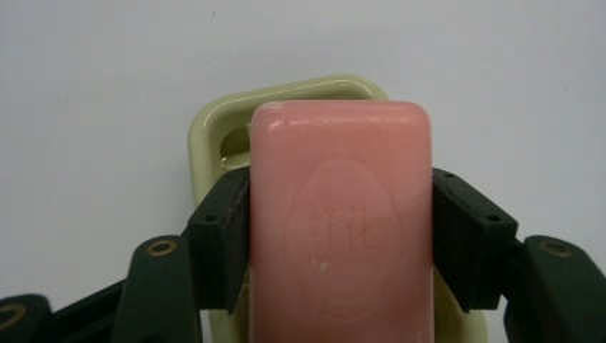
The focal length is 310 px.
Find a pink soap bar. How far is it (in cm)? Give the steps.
Location: (342, 263)
Endpoints: (252, 221), (430, 221)
Size in pixels = 430 - 252 = 178 px
True size ≈ 4.7 cm
Distance from the camera = focal length * true size / size in pixels = 310 * 4.7 / 178 = 8.2 cm
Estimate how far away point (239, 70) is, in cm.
17.3
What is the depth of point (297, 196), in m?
0.078
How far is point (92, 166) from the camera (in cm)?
14.9
